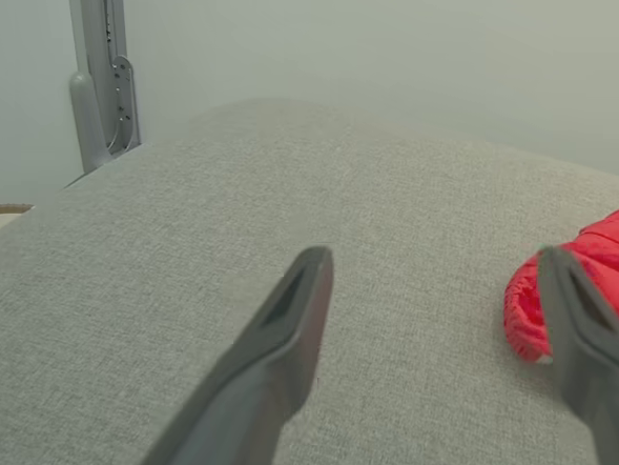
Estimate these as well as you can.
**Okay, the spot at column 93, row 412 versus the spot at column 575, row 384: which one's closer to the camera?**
the spot at column 575, row 384

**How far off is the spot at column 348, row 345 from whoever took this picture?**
26.2cm

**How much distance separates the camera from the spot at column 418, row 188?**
39.3cm

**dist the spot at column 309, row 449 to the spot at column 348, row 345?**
5.7cm

